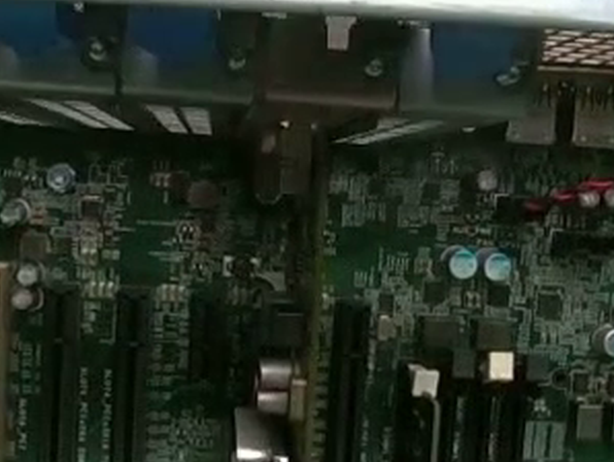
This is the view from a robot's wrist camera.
Operator: Tell me the distance from the camera to the point at x=516, y=192.
(1) 236 millimetres
(2) 428 millimetres
Robot: (1) 236 millimetres
Operator: How far does the camera sit from the point at x=542, y=450?
(1) 430 millimetres
(2) 242 millimetres
Robot: (2) 242 millimetres
Operator: For this image, determine the depth of the point at x=421, y=440.
(1) 119 millimetres
(2) 232 millimetres
Robot: (2) 232 millimetres
